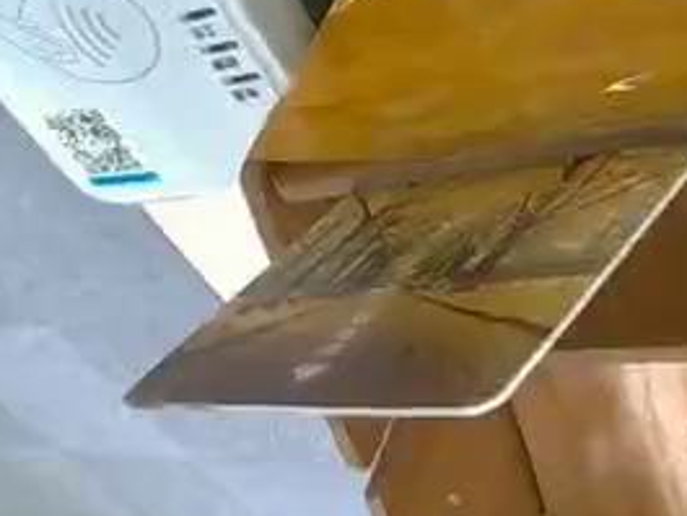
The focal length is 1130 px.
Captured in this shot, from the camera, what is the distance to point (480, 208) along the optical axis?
148 mm

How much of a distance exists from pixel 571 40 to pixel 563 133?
18 millimetres

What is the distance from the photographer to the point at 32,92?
253 millimetres

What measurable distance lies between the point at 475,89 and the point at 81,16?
9.7 cm

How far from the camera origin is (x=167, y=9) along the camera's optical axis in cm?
21.8

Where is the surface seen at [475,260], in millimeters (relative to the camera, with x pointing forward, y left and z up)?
(133, -15, -1)

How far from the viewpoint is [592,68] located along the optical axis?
0.156 m

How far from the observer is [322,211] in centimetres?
18.5

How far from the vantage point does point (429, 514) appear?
216 mm

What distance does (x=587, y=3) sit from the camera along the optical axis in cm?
16.7

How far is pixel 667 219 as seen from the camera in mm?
173

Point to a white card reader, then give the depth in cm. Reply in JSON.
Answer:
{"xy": [89, 16], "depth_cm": 22.8}

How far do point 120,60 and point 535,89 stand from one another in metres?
0.106

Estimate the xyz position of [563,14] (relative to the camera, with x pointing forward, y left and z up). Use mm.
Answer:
(168, -31, 34)
